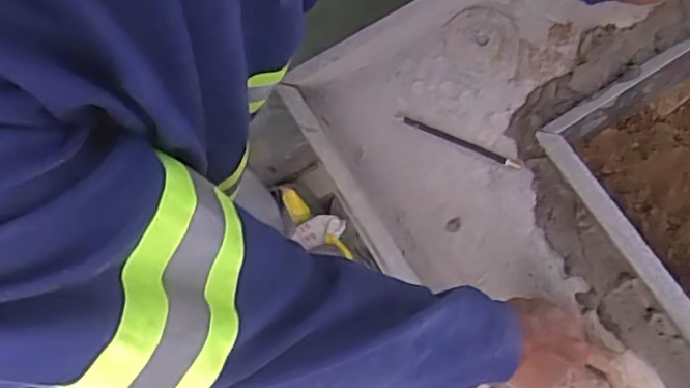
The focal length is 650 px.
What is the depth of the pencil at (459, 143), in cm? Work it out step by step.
Opposite edges: (398, 116), (520, 168)
Physical size across the view ≈ 14.9 cm
Size in pixels = √((520 - 398)² + (168 - 116)²) = 133 px
Depth = focal length · physical size / size in pixels = 650 · 14.9 / 133 = 72.8 cm
